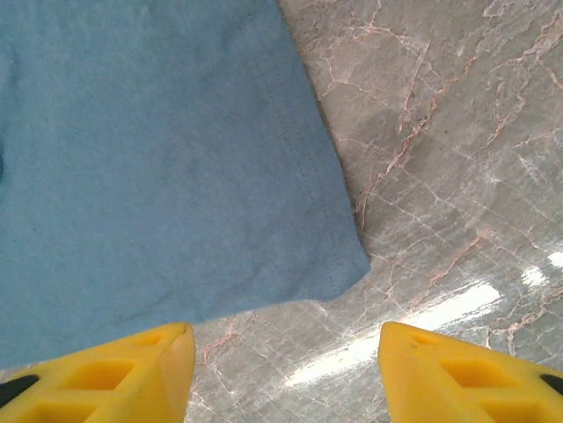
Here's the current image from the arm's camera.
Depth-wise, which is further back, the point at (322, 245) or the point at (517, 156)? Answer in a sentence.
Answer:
The point at (322, 245) is deeper.
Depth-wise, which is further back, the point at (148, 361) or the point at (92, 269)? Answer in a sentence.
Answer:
The point at (92, 269) is deeper.
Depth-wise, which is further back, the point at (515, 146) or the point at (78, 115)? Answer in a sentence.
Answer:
The point at (78, 115) is deeper.
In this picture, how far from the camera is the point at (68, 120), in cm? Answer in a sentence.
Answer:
I'd say 19.1 cm.
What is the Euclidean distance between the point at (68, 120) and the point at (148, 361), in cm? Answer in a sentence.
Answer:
It's about 17.4 cm.
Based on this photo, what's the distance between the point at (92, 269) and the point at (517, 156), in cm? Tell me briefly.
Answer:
approx 22.9 cm
